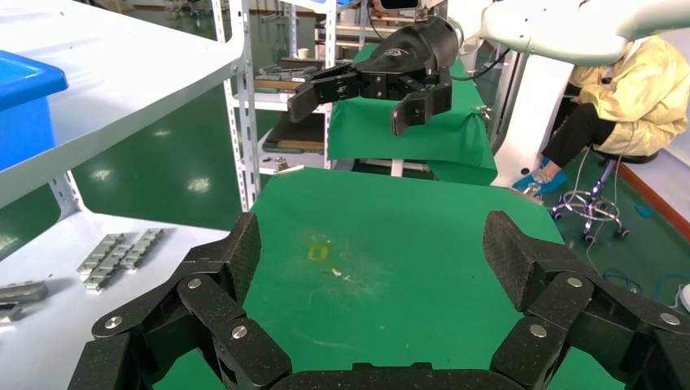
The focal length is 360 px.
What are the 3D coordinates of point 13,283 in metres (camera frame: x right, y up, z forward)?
(-0.594, -0.150, 0.628)

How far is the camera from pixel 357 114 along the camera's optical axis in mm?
1147

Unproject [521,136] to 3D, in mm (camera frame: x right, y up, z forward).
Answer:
(847, 301, 1696)

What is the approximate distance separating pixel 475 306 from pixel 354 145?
2.547 ft

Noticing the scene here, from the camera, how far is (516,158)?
1.748 metres

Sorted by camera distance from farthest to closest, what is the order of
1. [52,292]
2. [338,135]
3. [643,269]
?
[643,269] > [338,135] > [52,292]

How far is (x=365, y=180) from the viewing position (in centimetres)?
74.1

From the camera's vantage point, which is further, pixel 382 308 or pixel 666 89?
pixel 666 89

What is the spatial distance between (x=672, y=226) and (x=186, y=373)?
8.816 feet

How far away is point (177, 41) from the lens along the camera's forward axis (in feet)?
1.774

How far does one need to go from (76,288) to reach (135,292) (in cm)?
11.0

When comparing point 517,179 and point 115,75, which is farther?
point 517,179

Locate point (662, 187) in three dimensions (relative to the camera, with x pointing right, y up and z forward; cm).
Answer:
(195.5, 7.5, 216.4)

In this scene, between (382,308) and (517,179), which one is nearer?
(382,308)

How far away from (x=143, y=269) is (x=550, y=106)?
1.695m

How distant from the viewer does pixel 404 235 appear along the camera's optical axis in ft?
2.037

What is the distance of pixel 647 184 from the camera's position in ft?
7.422

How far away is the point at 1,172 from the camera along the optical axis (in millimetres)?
225

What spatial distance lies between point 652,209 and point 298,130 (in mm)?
2254

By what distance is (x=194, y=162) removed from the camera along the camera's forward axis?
2300 millimetres

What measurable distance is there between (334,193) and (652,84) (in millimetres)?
1515

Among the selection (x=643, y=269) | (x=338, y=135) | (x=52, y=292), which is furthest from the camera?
(x=643, y=269)

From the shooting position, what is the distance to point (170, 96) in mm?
381
